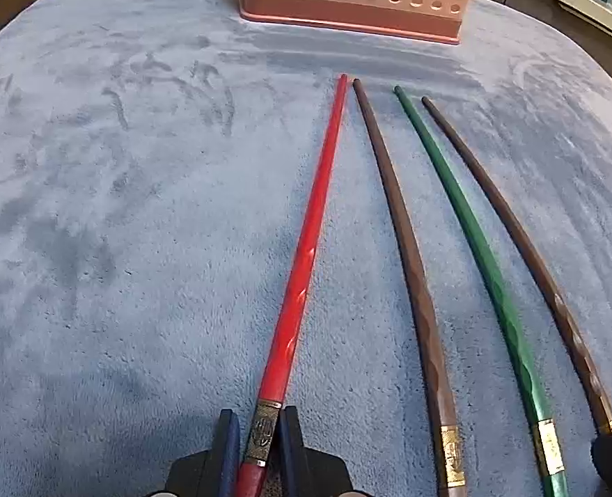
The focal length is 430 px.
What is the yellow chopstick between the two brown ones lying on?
It's green, not yellow, and lies on grey-blue fabric.

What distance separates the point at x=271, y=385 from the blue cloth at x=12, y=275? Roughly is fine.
~106 mm

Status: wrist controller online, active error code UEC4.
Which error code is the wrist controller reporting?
UEC4

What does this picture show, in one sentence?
It shows a gripper at the end of a red chopstick, beside one green and two brown chopsticks on a grey-blue fabric surface.

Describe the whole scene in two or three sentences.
Four slender chopsticks, one red, one green and two brown, lie fanned out on a soft grey-blue fabric surface. A dark gripper is at the bottom of the view, around the decorated end of the red one. Part of a copper-coloured object with round holes is visible at the top.

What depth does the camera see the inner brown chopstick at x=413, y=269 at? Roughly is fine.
160 mm or so.

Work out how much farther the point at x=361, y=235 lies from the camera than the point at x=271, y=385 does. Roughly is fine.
Approximately 46 mm.

